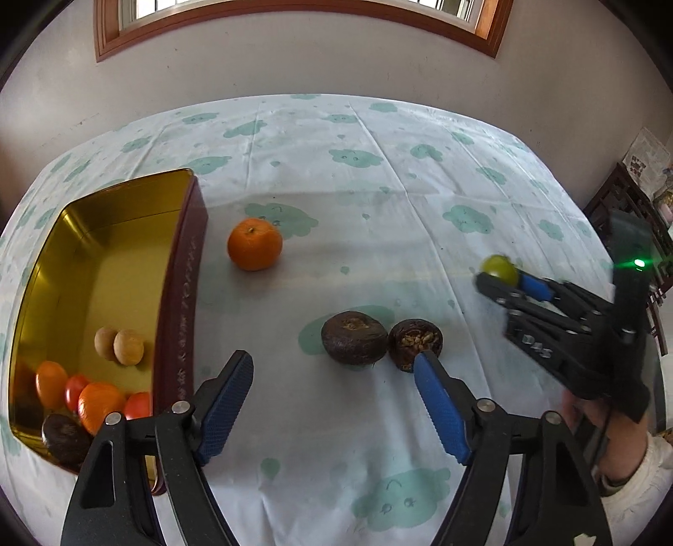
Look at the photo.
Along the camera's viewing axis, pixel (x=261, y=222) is 7.1 inches out.
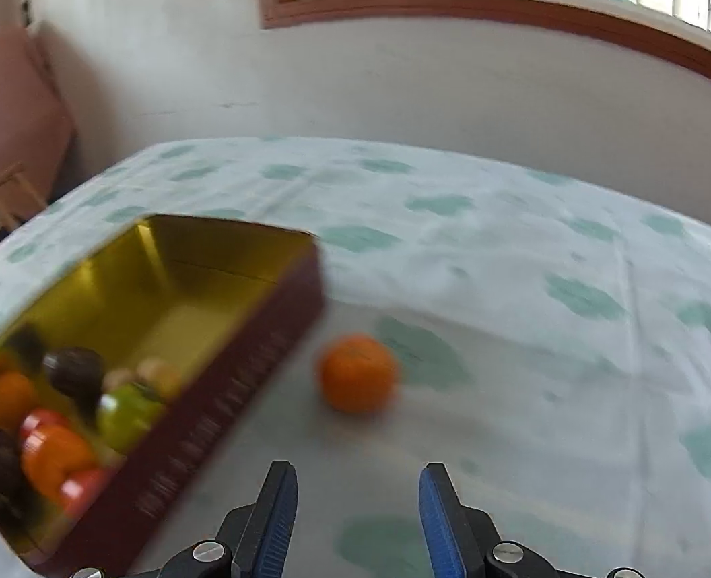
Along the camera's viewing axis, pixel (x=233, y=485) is 6.8 inches out.
